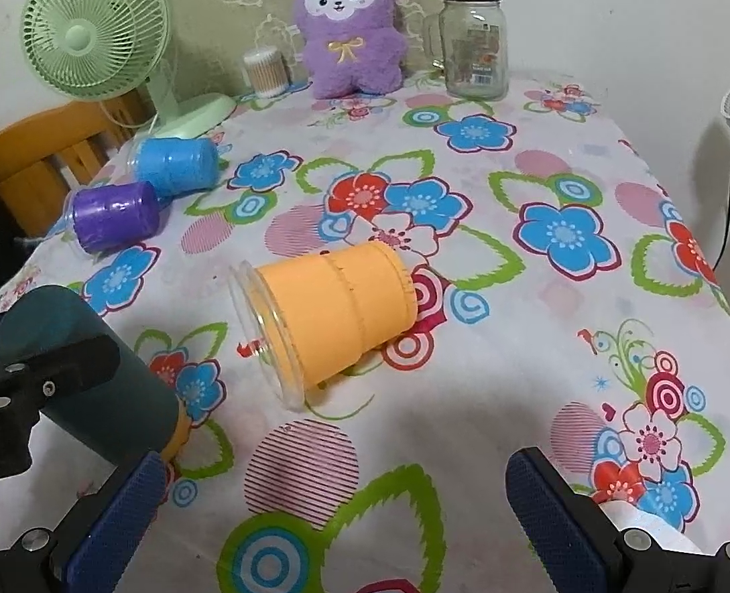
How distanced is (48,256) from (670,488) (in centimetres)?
60.4

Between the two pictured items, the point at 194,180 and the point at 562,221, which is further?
the point at 194,180

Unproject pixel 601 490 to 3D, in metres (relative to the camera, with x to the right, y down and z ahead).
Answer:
(0.115, 0.088, 0.157)

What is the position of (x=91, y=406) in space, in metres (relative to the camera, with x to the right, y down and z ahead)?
(-0.121, 0.047, 0.149)

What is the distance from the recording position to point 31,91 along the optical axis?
1.858 ft

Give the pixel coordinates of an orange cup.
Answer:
(338, 311)

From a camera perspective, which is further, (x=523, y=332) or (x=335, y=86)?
(x=335, y=86)

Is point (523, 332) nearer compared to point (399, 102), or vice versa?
point (523, 332)

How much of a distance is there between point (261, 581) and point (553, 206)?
0.32m

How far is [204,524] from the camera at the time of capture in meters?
0.17

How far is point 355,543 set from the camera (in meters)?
0.16

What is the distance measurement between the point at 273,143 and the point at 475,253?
28.4 centimetres

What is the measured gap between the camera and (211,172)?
38.6 cm

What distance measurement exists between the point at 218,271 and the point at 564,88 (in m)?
0.50

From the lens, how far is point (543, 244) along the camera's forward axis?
270 mm

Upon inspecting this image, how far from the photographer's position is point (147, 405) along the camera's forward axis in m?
0.18

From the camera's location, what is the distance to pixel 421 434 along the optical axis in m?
0.19

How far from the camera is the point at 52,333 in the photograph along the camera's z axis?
0.13m
